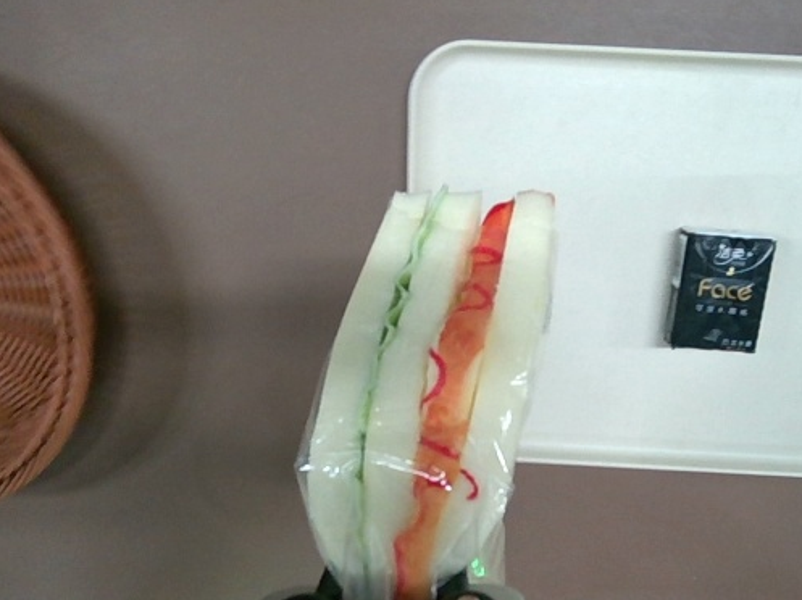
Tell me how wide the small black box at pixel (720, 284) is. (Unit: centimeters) 5.5 centimeters.
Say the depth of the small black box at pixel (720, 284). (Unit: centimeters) 38.0 centimeters.
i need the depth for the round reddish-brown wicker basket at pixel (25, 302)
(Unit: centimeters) 41.1 centimeters.
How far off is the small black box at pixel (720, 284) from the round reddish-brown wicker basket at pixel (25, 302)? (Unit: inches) 17.6 inches.
